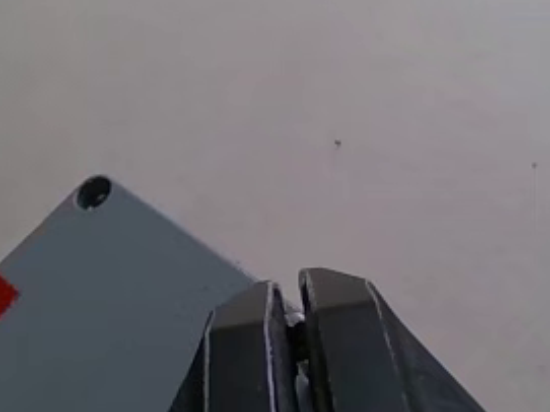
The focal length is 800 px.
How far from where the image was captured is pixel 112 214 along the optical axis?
140 millimetres

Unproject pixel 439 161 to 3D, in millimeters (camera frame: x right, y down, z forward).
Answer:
(39, -10, 194)

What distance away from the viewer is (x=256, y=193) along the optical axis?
0.650 ft

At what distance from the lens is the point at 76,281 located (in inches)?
5.00

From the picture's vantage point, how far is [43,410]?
0.366 ft

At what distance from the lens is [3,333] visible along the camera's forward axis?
0.122m

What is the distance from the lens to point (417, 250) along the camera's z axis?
0.179 meters

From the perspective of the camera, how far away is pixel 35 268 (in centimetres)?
13.0

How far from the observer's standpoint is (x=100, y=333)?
0.389 feet

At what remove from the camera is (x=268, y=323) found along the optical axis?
0.104 metres

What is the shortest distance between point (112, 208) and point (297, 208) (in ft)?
0.203

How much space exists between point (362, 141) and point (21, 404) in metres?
0.116

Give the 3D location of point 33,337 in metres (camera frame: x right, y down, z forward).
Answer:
(-0.037, 0.020, 0.120)

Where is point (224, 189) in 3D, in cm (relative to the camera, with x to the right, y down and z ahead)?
(-1.3, -0.4, 20.1)

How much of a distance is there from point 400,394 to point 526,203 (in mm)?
121
